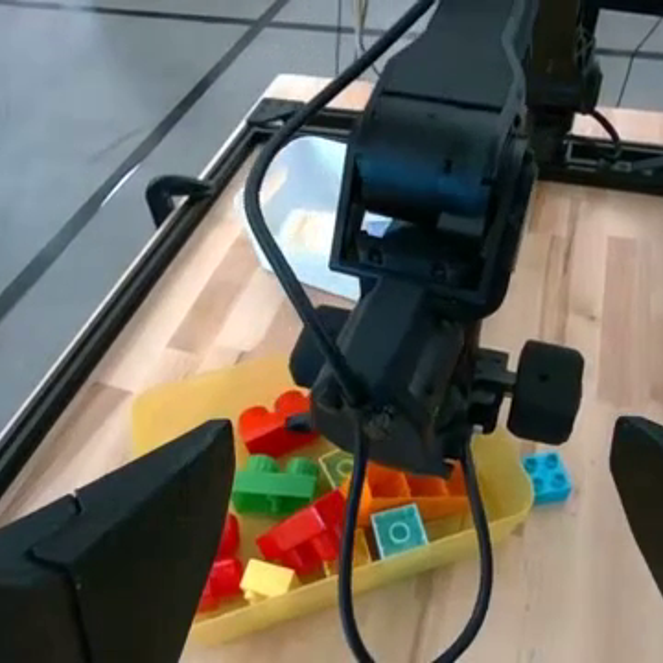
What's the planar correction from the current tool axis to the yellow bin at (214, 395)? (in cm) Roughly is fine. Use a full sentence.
To line the gripper up with the yellow bin at (214, 395) in its own frame, it should move 14 centimeters left and 15 centimeters down.

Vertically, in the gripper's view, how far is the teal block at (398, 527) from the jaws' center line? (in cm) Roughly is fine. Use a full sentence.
In the wrist view, the vertical jog that puts the tool tip in line with the teal block at (398, 527) is 20 centimeters down.

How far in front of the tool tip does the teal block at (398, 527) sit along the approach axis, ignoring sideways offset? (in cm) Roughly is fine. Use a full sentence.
The fingertips would draw level with the teal block at (398, 527) after a forward move of 24 centimeters.

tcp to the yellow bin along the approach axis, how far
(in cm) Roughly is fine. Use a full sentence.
The remaining forward travel before the fingers are even with the yellow bin is 34 centimeters.

